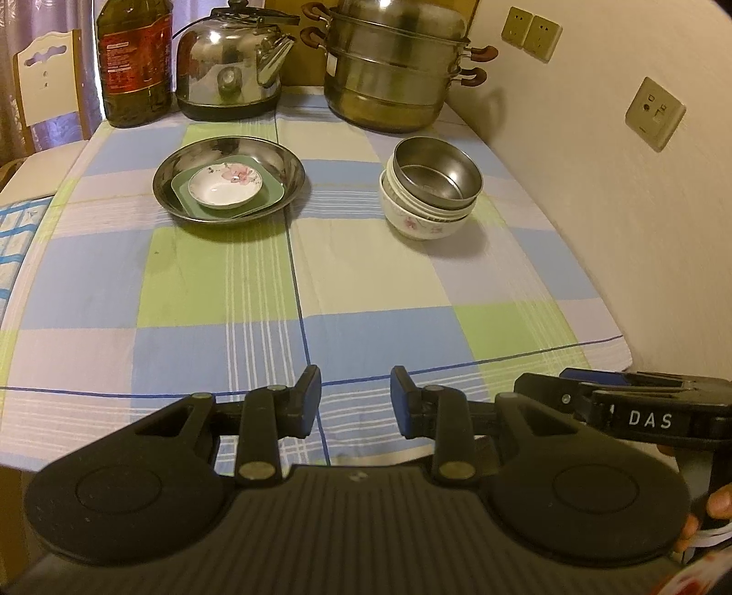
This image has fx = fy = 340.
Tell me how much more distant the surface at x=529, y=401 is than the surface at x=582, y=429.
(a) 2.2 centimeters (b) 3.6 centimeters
a
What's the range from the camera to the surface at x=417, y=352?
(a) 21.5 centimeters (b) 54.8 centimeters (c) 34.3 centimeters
c
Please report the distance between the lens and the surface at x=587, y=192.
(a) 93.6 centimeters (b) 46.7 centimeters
b
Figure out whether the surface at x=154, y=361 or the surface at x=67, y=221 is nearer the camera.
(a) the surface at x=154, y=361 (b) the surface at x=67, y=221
a
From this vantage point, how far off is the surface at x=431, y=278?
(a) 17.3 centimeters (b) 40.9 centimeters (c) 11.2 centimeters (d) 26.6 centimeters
b
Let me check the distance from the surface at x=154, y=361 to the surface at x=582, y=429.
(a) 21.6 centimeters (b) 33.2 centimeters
b
